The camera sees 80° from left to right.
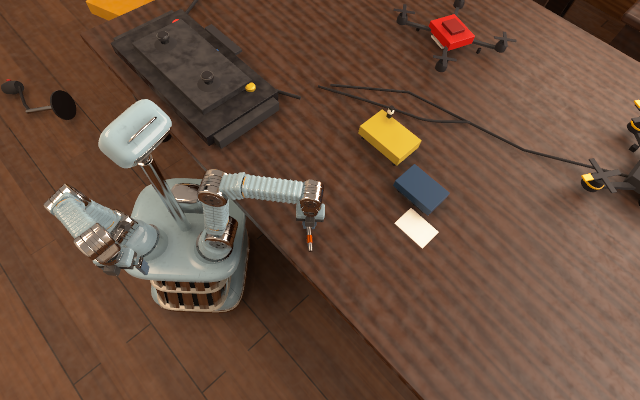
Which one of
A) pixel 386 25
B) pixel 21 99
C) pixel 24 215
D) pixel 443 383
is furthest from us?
pixel 21 99

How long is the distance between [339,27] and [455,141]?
2.832ft

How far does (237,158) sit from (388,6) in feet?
4.110

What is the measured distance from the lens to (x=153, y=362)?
1.895 metres

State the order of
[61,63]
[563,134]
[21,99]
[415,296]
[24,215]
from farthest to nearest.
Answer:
[61,63] → [21,99] → [24,215] → [563,134] → [415,296]

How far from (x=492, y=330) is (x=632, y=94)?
1.469 m

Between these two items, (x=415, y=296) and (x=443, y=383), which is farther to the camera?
(x=415, y=296)

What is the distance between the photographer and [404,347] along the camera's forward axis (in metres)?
1.255

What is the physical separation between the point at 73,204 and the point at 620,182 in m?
1.976

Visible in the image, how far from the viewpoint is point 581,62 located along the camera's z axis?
196.9 centimetres

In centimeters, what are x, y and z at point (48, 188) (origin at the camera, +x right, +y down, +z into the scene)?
(-163.7, -6.9, 231.1)

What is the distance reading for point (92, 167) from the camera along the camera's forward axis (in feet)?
7.867

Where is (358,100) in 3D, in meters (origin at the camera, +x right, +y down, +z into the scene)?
(0.176, -0.455, 1.754)

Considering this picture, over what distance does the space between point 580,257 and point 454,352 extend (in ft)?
2.100

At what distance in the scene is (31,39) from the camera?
2.891 m

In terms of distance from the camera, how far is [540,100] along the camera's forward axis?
1823 mm

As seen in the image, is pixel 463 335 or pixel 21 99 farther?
pixel 21 99

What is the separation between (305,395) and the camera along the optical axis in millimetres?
1866

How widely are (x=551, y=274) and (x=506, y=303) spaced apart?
0.223 metres

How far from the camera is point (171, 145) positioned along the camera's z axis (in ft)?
8.239

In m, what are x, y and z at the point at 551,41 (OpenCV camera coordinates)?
(1.228, -0.841, 2.034)

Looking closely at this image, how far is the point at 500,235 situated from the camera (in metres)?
1.470
